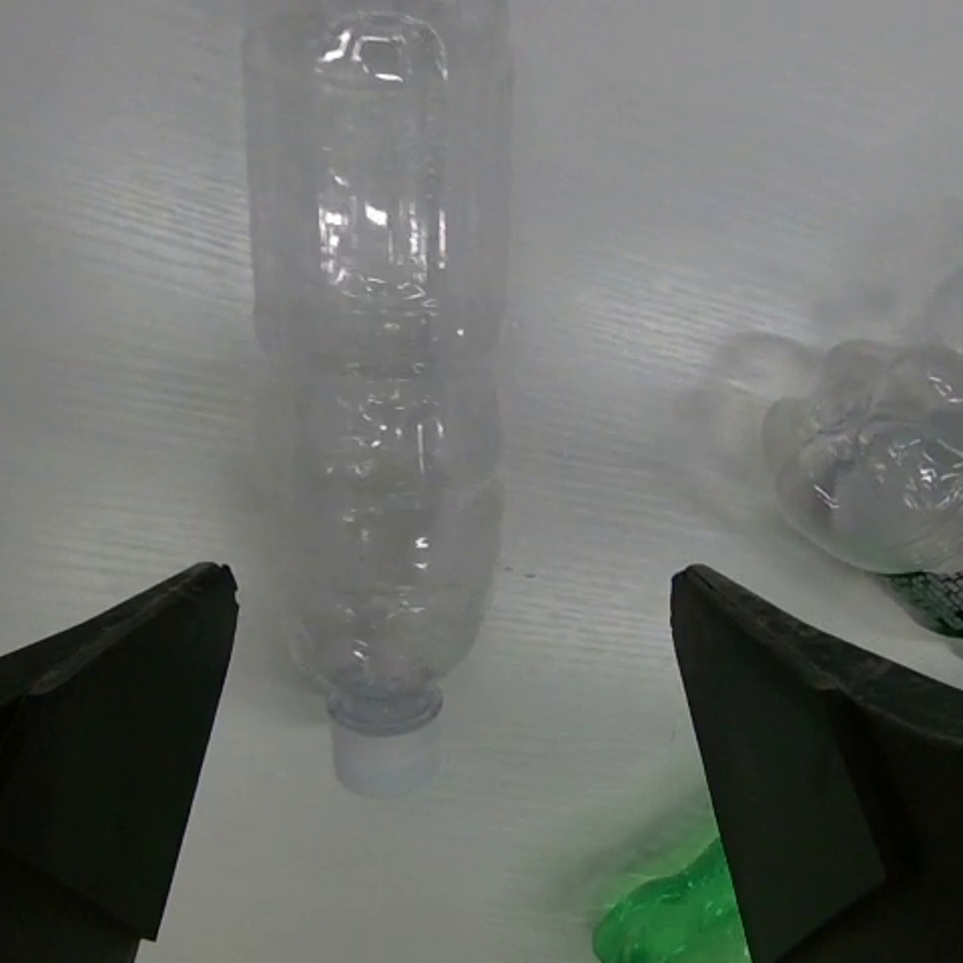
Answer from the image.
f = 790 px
Which side of the blue label seen at (957, 606), right or left, should a spoon go if it must sit between the blue label seen at (957, 606) and the white cap seen at (384, 767) in the picture? Left.
Trading the positions of the white cap seen at (384, 767) and the blue label seen at (957, 606), which of them, the white cap seen at (384, 767) or the blue label seen at (957, 606), moves to the left? The blue label.
